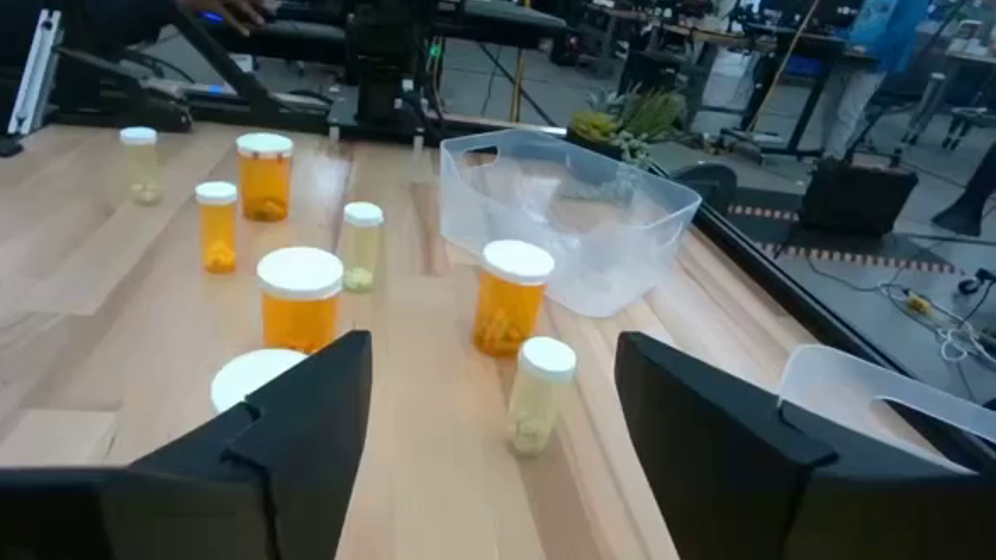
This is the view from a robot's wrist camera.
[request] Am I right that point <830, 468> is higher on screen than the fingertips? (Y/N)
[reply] N.
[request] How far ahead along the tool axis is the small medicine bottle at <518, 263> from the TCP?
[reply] I'd say 8.9 inches.
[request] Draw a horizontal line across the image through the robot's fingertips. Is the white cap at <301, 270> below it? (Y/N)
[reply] N.
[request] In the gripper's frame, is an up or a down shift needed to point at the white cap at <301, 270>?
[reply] It's down.
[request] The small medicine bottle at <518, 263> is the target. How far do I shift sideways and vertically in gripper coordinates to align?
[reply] Go 1.2 inches right and 2.7 inches down.
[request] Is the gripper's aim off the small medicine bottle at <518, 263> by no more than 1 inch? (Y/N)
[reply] N.
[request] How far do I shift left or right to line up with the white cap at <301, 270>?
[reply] Roughly 3.7 inches left.
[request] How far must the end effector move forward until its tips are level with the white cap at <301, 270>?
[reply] About 7.2 inches, forward only.
